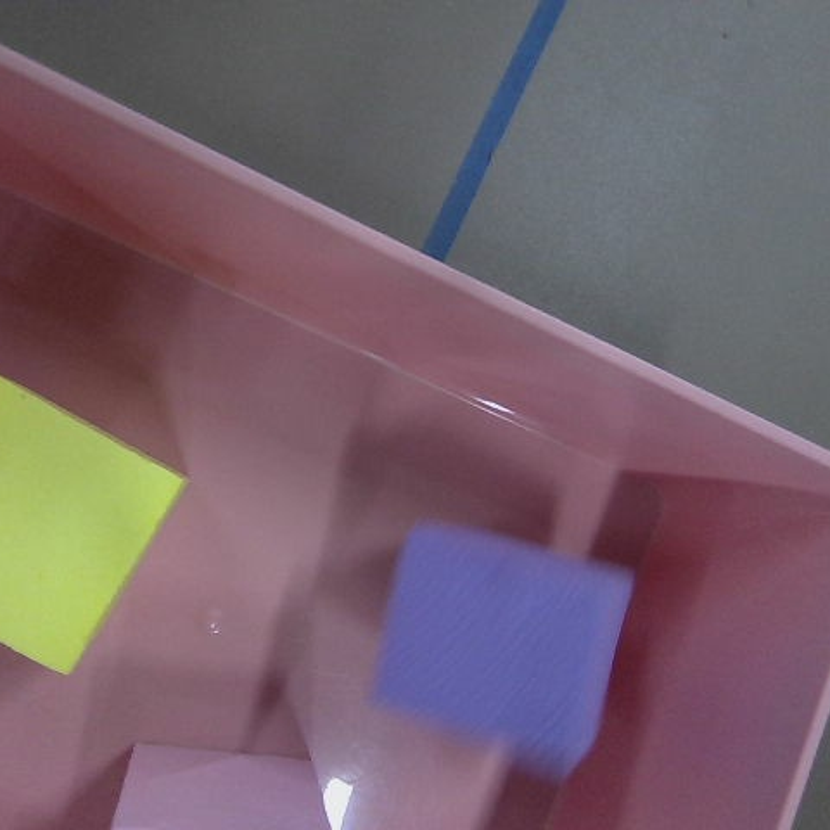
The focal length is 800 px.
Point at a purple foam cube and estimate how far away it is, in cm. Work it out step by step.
Position in the image: (500, 638)
Opposite edges: (387, 618), (607, 678)
Span in the image = √((607 - 387)² + (678 - 618)²) = 228 px
True span ≈ 7.3 cm
Depth = focal length × true span / span in the image = 800 × 7.3 / 228 = 25.6 cm
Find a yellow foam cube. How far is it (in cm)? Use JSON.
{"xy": [19, 528], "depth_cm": 21.8}
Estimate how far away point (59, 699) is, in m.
0.273
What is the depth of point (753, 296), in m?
0.341
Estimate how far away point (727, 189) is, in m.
0.340
